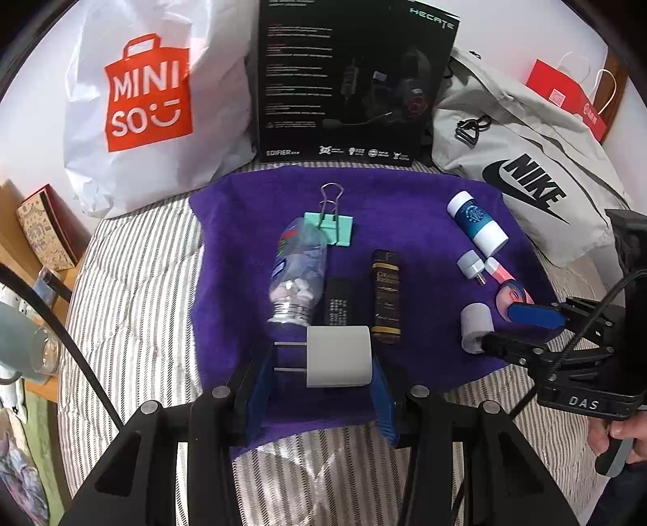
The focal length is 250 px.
**Question:** depth of the striped sheet at pixel x=134, y=283
Measure in mm. Format: JSON
**Answer:** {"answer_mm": 188}

**Question:** depth of the white shopping bag at pixel x=154, y=105
Measure in mm. Format: JSON
**Answer:** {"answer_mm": 127}

**Question:** depth of the white wall charger at pixel x=339, y=356
Measure in mm. Format: JSON
**Answer:** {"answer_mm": 102}

**Question:** depth of the slim black bar at pixel x=338, y=302
Measure in mm. Format: JSON
**Answer:** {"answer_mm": 181}

**Question:** depth of the black headset box at pixel x=352, y=81
Measure in mm. Format: JSON
**Answer:** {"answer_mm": 201}

**Question:** depth of the spot at x=196, y=119
Measure in mm. Format: JSON
**Answer:** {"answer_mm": 162}

**Question:** how far between the slim black bar at pixel x=338, y=302 and the purple towel at pixel x=404, y=194
Measure in mm. Format: JSON
**Answer:** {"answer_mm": 155}

**Question:** Please compute the straight-line distance between the mint binder clip at pixel x=334, y=223 and the white shopping bag at pixel x=154, y=105. Measure in mm. Format: JSON
**Answer:** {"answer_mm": 189}

